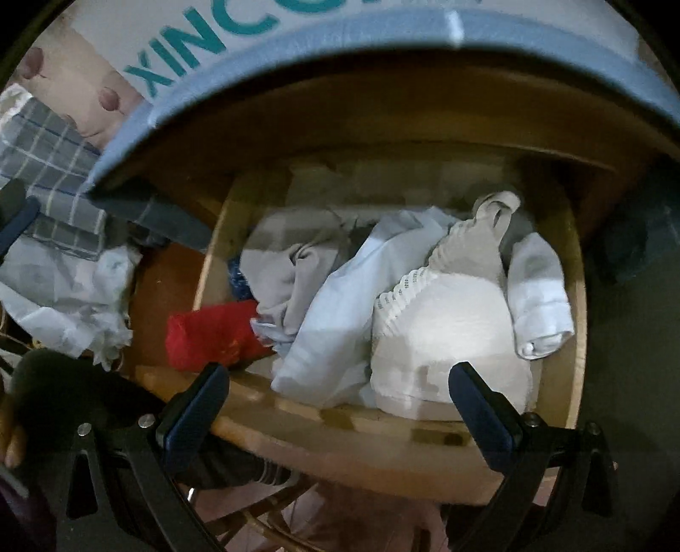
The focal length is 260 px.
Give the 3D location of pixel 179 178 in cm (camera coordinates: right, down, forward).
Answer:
(-17.1, -11.8, 22.5)

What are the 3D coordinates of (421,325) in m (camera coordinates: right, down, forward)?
(0.061, 0.027, 0.186)

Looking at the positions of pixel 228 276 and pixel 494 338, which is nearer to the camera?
pixel 494 338

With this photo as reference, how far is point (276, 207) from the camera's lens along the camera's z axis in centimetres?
34.7

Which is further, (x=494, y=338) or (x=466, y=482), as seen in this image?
(x=494, y=338)

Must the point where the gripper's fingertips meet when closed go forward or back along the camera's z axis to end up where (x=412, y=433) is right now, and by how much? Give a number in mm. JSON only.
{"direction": "forward", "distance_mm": 29}

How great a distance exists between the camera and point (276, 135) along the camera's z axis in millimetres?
134

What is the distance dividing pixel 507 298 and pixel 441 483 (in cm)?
15.4

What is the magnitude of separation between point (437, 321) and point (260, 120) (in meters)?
0.174

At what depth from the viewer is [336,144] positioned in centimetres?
15.6

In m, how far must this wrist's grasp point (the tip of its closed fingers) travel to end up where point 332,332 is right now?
0.043

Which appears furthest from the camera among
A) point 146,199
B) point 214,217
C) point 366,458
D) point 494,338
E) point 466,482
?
point 214,217

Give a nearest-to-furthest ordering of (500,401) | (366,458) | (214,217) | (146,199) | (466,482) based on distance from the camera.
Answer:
(500,401), (466,482), (366,458), (146,199), (214,217)

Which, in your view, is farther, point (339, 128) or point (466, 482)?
point (339, 128)

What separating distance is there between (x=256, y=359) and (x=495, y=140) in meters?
0.299

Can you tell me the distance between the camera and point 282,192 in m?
0.350

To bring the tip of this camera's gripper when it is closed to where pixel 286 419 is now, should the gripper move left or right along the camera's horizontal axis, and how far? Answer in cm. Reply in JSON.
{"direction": "left", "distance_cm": 3.8}

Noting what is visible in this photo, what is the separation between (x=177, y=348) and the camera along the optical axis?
193 mm

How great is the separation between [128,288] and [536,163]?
127.5 cm

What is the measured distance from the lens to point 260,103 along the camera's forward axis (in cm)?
9.1

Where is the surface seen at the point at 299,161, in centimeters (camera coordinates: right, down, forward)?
(-5.5, -18.0, 33.8)

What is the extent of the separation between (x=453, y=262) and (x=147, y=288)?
1098mm

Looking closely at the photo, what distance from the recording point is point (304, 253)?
198 mm

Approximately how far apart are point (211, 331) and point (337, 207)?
8.01 inches

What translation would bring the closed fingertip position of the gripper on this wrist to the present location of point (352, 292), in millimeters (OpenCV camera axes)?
(8, -34, 47)

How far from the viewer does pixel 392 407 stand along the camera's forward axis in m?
0.193

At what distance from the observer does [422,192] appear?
0.278 metres
